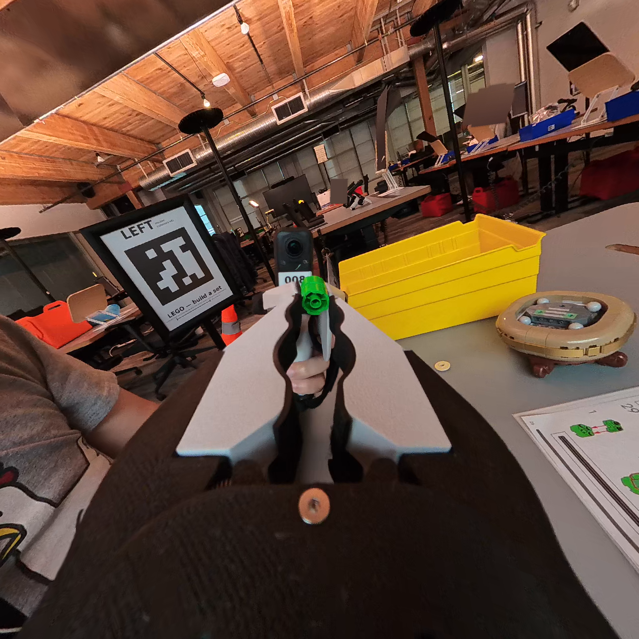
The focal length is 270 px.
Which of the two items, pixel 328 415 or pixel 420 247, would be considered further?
pixel 420 247

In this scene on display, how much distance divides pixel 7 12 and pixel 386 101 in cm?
296.8

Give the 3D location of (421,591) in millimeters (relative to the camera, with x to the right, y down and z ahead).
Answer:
(15, 41, 41)

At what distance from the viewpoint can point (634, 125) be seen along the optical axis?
1.458 m

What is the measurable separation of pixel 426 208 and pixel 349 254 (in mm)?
3144

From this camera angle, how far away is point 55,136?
3.819 metres

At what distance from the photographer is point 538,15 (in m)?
4.714

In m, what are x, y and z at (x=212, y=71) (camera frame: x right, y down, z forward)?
(-1.547, -3.593, 3.888)

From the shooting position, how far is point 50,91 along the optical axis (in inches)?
91.05

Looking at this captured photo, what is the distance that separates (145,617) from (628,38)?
7051mm

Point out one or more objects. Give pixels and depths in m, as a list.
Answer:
- table [484,397]: 0.274 m
- yellow bin [439,276]: 0.356 m

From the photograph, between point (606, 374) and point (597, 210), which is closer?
point (606, 374)

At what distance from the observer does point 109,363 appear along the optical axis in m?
2.542

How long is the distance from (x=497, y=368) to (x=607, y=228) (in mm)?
424

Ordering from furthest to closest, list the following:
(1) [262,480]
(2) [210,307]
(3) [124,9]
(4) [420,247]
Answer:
(3) [124,9]
(2) [210,307]
(4) [420,247]
(1) [262,480]

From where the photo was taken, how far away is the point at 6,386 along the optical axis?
24.1cm

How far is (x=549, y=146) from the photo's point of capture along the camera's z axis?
83.96 inches

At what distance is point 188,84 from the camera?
457.4cm
